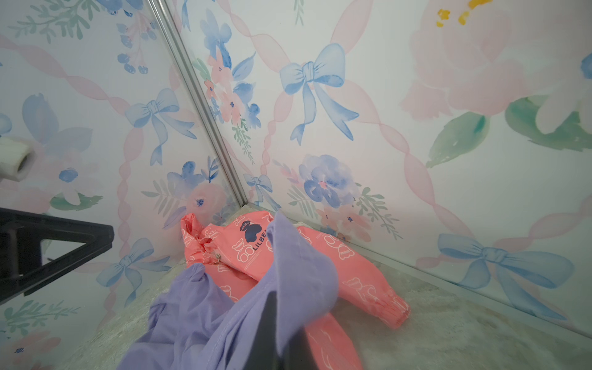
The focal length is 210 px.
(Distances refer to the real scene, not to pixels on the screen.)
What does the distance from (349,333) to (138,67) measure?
737 mm

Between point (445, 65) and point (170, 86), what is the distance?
633mm

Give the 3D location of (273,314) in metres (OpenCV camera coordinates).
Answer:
(-0.002, 0.042, 0.073)

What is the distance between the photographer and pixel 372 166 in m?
0.39

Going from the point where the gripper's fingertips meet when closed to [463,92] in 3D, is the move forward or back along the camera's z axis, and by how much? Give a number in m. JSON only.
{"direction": "forward", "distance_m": 0.162}

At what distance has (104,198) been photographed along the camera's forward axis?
524 mm

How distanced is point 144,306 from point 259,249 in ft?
1.16

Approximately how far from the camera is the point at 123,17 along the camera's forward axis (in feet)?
1.63

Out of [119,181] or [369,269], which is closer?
[369,269]

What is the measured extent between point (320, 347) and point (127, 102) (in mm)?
663

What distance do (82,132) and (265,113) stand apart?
42.2 cm

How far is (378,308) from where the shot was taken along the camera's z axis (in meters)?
0.33

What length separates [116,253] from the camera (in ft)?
1.85

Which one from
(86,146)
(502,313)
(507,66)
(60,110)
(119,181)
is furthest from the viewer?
(119,181)

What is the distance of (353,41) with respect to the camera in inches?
12.12

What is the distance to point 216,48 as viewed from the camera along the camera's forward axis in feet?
1.65

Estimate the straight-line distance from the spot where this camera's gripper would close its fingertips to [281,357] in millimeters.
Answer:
32

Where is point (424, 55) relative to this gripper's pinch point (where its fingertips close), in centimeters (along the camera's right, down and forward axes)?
(18.5, -20.5, 16.9)

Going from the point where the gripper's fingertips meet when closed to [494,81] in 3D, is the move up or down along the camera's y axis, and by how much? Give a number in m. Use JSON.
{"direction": "up", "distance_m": 0.160}

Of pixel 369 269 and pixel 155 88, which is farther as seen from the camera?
pixel 155 88

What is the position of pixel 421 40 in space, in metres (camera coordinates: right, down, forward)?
(0.178, -0.169, 0.258)

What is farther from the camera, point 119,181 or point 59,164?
point 119,181

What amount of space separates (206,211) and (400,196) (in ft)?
2.00

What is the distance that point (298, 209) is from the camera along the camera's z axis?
2.017ft

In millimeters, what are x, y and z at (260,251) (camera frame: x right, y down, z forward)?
(-41, 130, 438)

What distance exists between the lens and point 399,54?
28.0 cm

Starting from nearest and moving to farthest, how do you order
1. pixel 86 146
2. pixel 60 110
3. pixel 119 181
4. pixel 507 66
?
1. pixel 507 66
2. pixel 60 110
3. pixel 86 146
4. pixel 119 181
